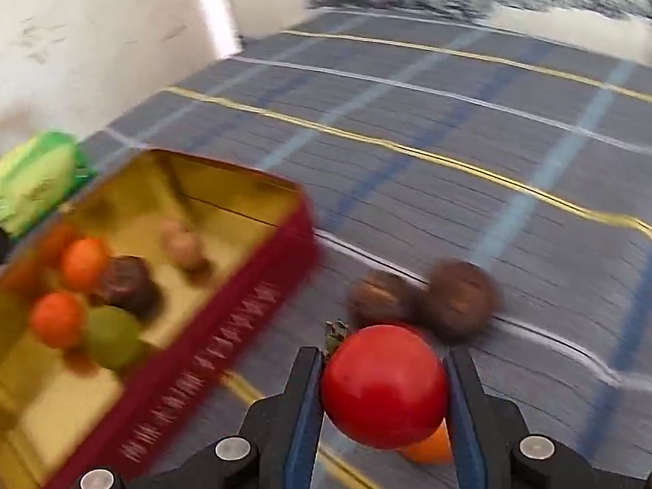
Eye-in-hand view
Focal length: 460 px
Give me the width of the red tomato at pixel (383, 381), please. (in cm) 3.0
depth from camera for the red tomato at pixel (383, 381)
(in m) 0.098
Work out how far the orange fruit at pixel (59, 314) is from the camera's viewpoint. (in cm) 23.9
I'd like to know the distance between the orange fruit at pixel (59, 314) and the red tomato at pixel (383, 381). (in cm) 25.0
